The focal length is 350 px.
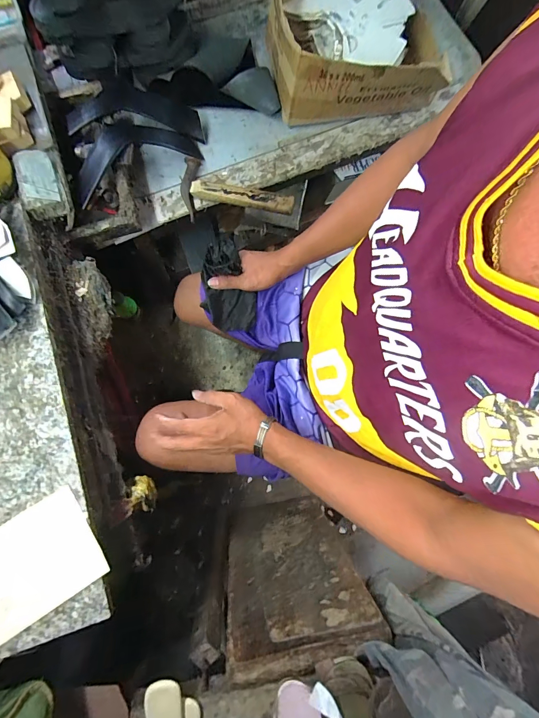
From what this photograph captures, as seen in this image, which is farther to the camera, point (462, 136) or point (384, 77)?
point (384, 77)

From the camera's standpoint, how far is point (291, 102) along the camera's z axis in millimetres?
667

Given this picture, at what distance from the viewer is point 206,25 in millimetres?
750

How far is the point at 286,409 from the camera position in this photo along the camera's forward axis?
1.841ft

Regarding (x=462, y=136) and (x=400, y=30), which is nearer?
(x=462, y=136)

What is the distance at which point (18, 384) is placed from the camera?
439 mm

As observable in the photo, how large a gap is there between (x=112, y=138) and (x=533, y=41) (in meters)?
0.611

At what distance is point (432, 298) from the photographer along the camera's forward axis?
0.882 feet

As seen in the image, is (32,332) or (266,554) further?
(266,554)

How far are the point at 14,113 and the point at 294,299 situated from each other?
0.518 metres

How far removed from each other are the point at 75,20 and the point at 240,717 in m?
1.094

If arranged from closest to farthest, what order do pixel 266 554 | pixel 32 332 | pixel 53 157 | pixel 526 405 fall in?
1. pixel 526 405
2. pixel 32 332
3. pixel 53 157
4. pixel 266 554

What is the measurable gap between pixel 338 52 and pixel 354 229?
0.438 m

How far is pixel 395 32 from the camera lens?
2.218ft

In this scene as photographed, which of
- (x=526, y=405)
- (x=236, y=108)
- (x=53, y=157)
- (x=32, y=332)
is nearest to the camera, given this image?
(x=526, y=405)

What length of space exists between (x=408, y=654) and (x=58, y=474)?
1.635 feet

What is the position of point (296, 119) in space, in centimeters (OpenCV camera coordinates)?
(4.9, -50.0, 69.8)

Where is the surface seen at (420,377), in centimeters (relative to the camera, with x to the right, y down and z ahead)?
(11.1, 1.1, 27.5)

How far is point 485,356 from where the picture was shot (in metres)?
0.220

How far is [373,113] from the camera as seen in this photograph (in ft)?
2.412

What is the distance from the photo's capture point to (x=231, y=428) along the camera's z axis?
19.18 inches

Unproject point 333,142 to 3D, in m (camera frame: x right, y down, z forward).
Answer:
(0.131, -0.471, 0.735)

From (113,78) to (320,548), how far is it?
103.5cm
